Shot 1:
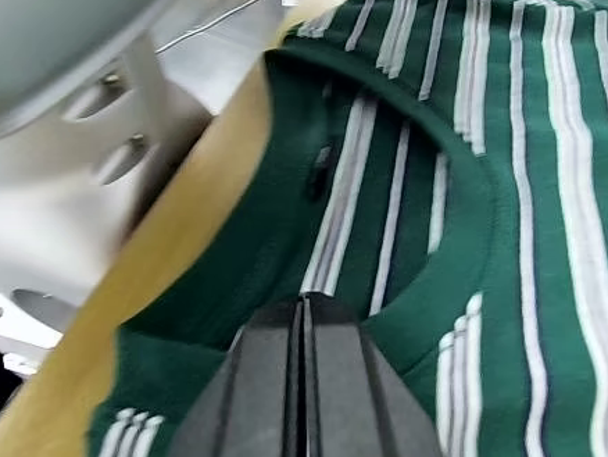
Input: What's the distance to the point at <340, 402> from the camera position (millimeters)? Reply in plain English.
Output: Maybe 60 mm.
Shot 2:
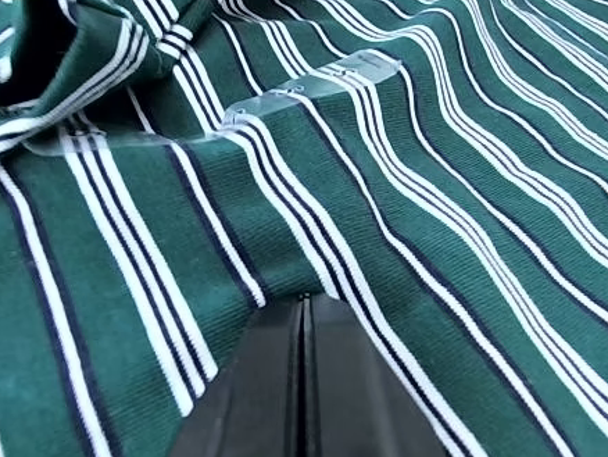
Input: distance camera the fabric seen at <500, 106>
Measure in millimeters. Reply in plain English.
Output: Looks like 149 mm.
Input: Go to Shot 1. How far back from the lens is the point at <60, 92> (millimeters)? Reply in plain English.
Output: 101 mm.
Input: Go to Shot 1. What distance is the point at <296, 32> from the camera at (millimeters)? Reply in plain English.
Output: I'd estimate 168 mm.
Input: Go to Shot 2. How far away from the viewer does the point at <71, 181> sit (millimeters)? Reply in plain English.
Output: I'd estimate 108 mm.
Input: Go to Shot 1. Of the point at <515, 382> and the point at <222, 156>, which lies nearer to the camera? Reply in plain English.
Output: The point at <515, 382> is closer to the camera.
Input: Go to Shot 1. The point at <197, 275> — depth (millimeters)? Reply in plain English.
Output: The camera is 107 mm from the point at <197, 275>.
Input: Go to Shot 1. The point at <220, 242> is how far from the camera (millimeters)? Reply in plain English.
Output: Depth: 118 mm.
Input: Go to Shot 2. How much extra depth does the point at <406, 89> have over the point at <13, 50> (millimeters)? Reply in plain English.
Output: It's 22 mm deeper.
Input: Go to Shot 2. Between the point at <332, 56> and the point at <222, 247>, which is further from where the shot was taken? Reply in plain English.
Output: Farther: the point at <332, 56>
